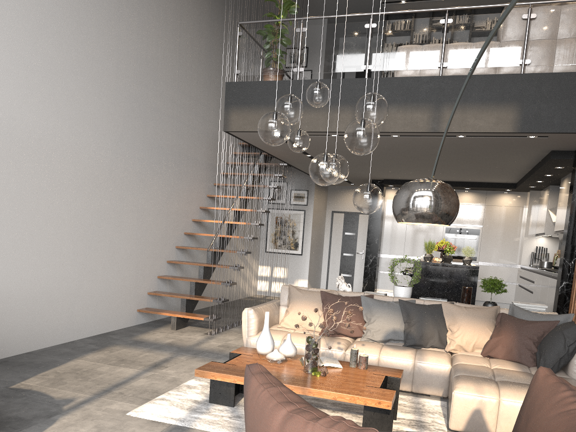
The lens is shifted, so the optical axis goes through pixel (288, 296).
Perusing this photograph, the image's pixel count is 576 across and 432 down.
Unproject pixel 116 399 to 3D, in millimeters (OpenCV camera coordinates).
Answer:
(-1375, 824, 3940)

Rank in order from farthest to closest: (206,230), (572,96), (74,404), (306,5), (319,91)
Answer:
1. (306,5)
2. (206,230)
3. (572,96)
4. (74,404)
5. (319,91)

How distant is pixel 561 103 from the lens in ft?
16.7

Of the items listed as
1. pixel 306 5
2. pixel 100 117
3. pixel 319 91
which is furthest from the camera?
pixel 306 5

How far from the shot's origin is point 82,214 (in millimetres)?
5680

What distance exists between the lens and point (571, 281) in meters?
5.90

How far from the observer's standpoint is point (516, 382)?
12.5ft

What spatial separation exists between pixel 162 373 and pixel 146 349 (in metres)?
0.99

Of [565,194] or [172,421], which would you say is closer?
[172,421]

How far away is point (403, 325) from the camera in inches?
198

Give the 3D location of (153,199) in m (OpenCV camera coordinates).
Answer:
(-1.91, -1.37, 7.00)

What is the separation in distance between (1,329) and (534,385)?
184 inches

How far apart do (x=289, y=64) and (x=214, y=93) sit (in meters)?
2.77

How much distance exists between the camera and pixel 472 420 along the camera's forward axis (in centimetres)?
361

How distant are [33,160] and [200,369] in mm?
2976

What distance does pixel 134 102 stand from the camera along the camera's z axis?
20.9 ft

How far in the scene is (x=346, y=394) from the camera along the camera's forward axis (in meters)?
3.33

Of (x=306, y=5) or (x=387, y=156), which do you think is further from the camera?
(x=306, y=5)

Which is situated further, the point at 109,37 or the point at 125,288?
the point at 125,288

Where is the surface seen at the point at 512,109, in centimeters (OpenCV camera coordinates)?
(238, -197, 522)

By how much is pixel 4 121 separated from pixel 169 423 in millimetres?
3283

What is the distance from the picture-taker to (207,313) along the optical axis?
8.33 metres

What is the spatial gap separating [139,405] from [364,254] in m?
8.52
